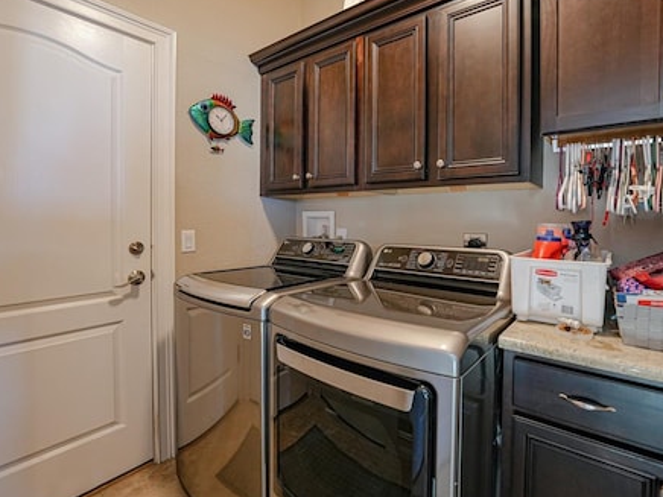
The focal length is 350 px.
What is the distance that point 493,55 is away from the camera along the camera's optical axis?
123 cm

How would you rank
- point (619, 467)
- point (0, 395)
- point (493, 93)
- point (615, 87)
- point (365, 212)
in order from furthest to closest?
point (365, 212) > point (0, 395) > point (493, 93) > point (615, 87) > point (619, 467)

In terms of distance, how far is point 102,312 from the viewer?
1870 millimetres

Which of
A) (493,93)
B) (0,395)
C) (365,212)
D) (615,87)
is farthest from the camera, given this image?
(365,212)

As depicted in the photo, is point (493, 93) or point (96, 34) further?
point (96, 34)

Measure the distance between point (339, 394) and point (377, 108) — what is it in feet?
4.15

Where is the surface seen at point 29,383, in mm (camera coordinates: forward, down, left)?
(1714, 556, 1230)

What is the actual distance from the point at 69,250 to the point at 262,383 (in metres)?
1.13

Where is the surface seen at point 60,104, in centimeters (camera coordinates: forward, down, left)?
(168, -64, 115)

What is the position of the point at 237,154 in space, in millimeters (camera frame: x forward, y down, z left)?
(2222, -593, 543)

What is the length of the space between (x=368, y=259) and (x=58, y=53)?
65.3 inches

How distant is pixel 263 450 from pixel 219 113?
1.74m

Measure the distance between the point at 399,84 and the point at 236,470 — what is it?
1.75 m

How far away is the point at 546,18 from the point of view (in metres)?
1.08

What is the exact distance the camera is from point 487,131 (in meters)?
1.28

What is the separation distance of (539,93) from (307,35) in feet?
4.20

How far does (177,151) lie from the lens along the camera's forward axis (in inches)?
78.1

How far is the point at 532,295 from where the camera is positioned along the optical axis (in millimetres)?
1069

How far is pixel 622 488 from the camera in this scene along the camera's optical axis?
789 millimetres

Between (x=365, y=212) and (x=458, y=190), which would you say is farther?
(x=365, y=212)

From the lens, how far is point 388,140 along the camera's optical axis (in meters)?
1.61

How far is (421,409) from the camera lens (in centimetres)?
88

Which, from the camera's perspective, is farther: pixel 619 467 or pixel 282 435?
pixel 282 435
